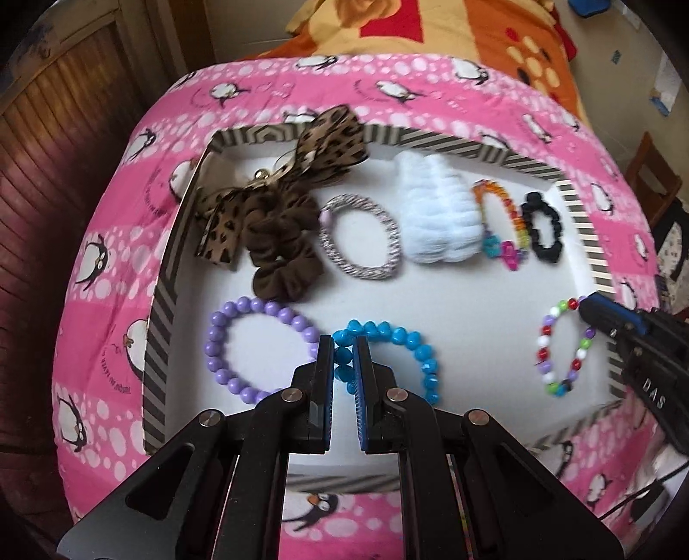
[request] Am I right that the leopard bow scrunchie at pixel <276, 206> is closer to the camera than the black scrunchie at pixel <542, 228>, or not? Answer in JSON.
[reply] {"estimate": true}
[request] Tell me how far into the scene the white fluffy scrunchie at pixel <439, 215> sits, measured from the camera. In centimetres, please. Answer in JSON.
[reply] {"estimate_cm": 14.6}
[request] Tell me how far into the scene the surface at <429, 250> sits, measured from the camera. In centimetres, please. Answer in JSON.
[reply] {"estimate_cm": 15.1}
